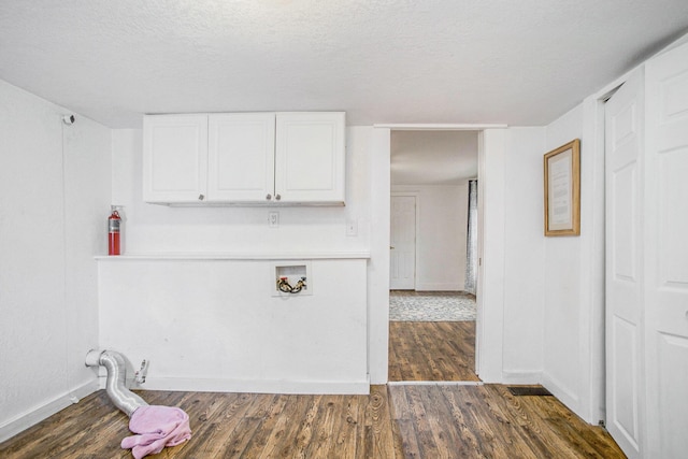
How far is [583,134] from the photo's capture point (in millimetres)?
2234

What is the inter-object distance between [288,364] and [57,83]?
2345 mm

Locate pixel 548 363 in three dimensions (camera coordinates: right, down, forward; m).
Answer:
(1.59, 1.04, 2.62)

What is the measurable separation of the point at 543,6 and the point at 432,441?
219cm

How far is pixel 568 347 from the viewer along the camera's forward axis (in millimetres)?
2385

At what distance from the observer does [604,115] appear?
2.09 m

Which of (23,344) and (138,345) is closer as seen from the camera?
(23,344)

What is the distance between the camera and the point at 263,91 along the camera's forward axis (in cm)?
211

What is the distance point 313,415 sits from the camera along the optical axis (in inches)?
87.4

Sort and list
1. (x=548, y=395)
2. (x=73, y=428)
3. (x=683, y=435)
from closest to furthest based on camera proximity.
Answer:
(x=683, y=435) < (x=73, y=428) < (x=548, y=395)

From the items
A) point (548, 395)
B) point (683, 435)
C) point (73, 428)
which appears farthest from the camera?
point (548, 395)

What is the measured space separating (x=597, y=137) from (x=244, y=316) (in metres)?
2.69

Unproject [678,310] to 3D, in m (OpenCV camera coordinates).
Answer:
(1.47, 0.35, 1.48)

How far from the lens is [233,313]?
258 centimetres

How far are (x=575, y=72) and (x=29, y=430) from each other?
3.78 metres

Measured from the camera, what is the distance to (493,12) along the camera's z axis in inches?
52.9

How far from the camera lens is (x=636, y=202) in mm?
1735

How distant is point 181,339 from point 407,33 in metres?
2.53

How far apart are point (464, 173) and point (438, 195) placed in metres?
1.26

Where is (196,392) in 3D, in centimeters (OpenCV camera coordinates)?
(-111, 123, 254)

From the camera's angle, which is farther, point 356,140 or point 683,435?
point 356,140

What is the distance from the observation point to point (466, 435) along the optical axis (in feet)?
6.55
